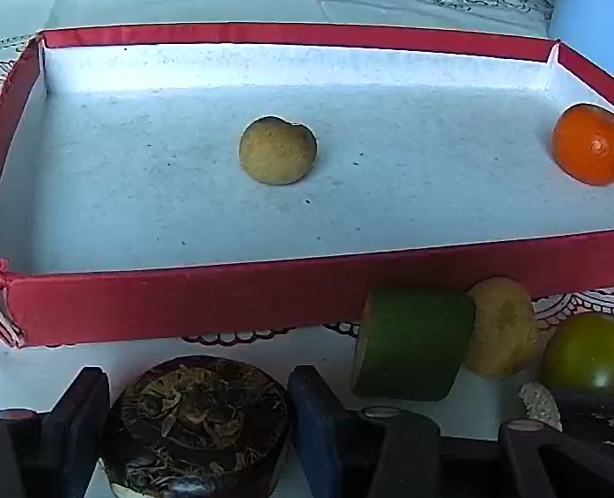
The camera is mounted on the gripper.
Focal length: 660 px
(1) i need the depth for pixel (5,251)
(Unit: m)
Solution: Approximately 0.192 metres.
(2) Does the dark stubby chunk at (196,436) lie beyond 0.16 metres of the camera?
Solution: no
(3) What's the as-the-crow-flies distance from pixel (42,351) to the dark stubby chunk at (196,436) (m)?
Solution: That's roughly 0.073 metres.
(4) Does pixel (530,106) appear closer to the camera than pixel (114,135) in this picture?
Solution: no
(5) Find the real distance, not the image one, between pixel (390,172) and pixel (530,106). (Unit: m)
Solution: ~0.139 metres
